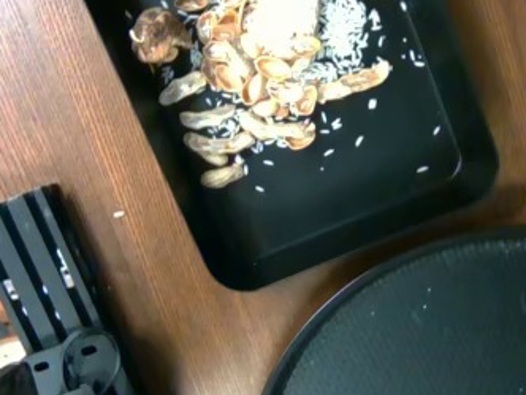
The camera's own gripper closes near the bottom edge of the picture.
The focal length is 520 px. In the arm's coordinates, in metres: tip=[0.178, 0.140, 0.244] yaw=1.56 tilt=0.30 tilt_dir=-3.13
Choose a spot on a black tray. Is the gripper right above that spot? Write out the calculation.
Black tray: at (268, 232)
Spot straight below the gripper: (294, 200)
Gap right in the picture ≈ -0.018 m
Gap up in the picture ≈ -0.022 m
Picture right, in the arm's axes = (cos(yaw), sin(yaw)) = (cos(1.56), sin(1.56)) = (0.011, 1.000)
Picture up, in the arm's axes = (-sin(yaw), cos(yaw)) = (-1.000, 0.011)
Move = gap right * picture right + gap up * picture up = -0.018 * (0.011, 1.000) + (-0.022) * (-1.000, 0.011) = (0.022, -0.018) m
New position = tip + move = (0.178, 0.140) + (0.022, -0.018) = (0.200, 0.122) m
Distance to move = sqrt(0.022^2 + (-0.018)^2) = 0.028 m
Lined up (within 0.02 m)? 0.028 >= 0.02, so no
